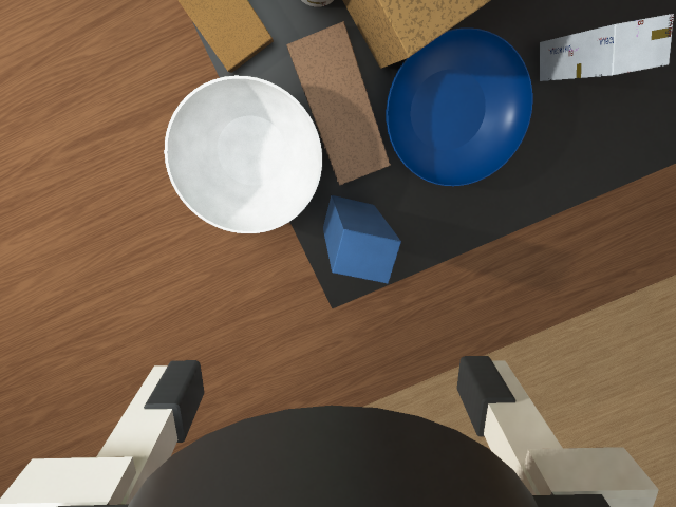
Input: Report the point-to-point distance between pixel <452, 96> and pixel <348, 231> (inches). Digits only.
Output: 8.5
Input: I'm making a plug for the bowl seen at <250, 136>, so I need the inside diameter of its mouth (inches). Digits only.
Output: 5.6
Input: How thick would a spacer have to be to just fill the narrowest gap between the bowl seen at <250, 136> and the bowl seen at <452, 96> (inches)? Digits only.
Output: 3.0
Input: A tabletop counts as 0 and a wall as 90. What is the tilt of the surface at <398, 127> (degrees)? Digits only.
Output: 38
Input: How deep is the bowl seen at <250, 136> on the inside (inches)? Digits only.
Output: 2.7
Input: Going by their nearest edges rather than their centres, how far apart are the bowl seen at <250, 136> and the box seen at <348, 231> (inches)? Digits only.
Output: 1.1
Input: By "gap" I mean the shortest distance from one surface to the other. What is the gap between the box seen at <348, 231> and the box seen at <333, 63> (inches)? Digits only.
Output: 0.7
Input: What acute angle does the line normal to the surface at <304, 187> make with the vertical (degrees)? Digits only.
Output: 69
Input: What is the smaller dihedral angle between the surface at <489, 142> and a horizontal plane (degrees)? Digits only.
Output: 35
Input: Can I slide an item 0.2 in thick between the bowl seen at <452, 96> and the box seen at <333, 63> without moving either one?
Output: Yes
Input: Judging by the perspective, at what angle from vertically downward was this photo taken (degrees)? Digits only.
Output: 21
